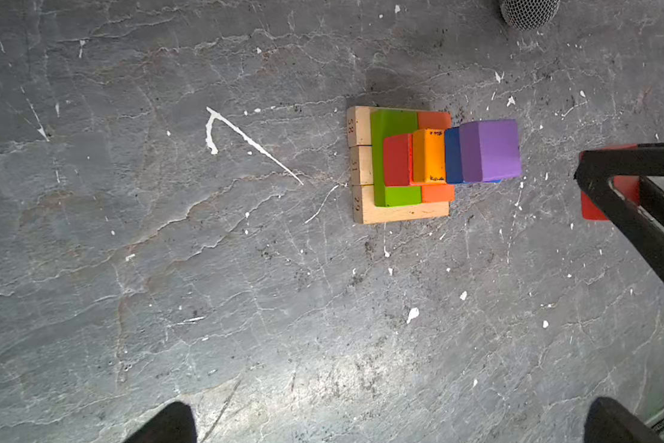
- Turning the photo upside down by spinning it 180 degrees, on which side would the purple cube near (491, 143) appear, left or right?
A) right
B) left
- B
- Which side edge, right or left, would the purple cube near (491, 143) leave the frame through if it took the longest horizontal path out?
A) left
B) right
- A
